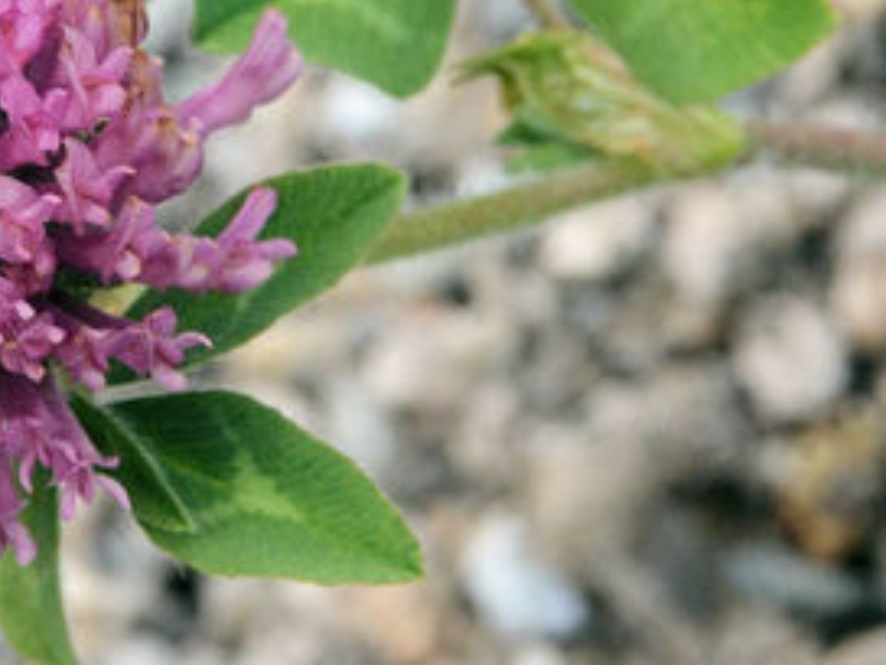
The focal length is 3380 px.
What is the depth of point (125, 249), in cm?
12.1
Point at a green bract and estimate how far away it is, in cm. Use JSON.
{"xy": [262, 493], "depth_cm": 12.4}
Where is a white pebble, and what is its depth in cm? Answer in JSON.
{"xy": [789, 360], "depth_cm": 17.8}
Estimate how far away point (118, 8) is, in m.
0.124
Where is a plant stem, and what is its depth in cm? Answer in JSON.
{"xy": [506, 210], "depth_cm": 13.9}
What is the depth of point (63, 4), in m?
0.122
